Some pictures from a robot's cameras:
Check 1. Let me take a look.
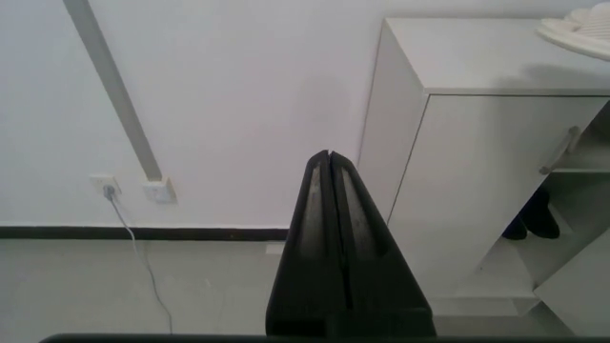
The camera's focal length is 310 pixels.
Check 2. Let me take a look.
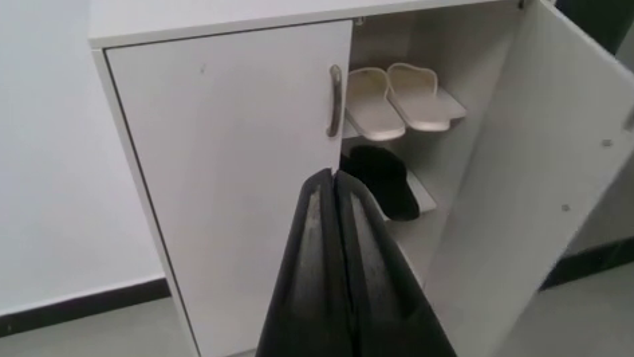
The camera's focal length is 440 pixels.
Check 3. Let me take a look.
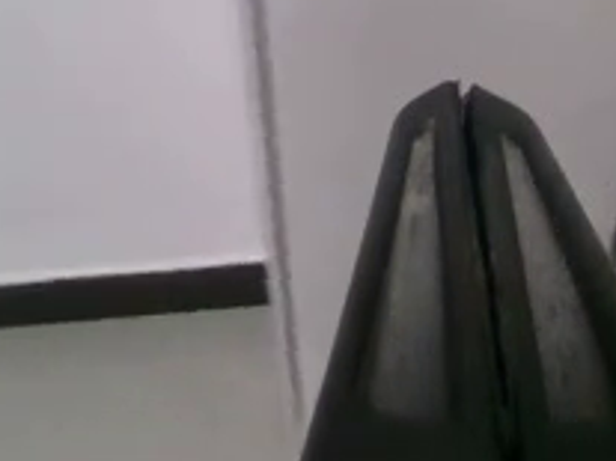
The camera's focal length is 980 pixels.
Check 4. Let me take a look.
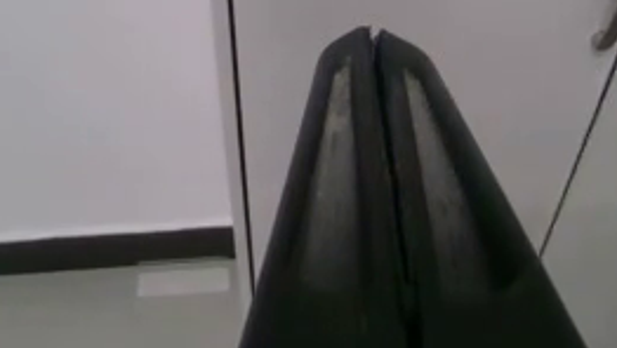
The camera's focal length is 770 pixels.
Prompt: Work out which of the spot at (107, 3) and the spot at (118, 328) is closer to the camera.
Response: The spot at (107, 3) is the nearer one.

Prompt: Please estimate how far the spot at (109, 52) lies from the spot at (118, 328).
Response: approx 38.1cm

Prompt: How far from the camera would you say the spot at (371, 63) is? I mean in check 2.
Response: I'd say 78.7cm.

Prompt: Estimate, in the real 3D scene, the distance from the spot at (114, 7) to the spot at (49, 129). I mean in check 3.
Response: Roughly 15.0cm.

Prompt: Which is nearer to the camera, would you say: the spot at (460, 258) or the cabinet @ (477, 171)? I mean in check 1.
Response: The cabinet @ (477, 171) is nearer the lens.

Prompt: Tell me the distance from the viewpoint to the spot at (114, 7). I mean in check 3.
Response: 81.1cm or so.

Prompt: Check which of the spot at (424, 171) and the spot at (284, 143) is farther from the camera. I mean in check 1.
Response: The more distant is the spot at (284, 143).

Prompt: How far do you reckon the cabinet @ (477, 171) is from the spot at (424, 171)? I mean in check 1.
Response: Around 8.2cm.

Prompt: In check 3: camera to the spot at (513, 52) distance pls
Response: About 53.7cm from the camera.

